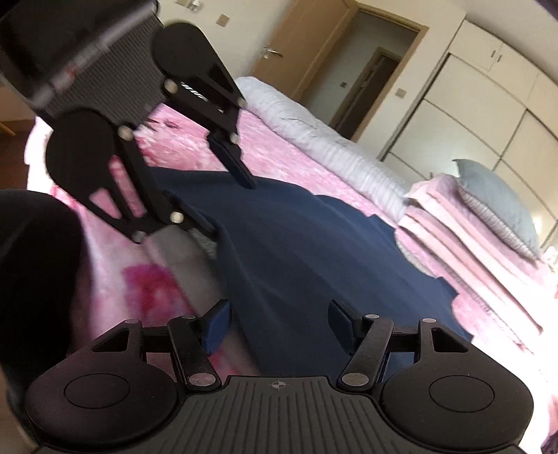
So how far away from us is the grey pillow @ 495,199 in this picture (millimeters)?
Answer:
Around 635 mm.
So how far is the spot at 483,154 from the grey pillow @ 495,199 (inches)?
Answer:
Around 64 in.
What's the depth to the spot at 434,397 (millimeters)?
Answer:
Around 44 mm.
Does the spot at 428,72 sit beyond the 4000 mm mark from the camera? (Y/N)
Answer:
N.
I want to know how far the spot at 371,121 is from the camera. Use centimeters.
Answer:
Around 222 cm.
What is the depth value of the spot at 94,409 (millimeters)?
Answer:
Around 36 mm.
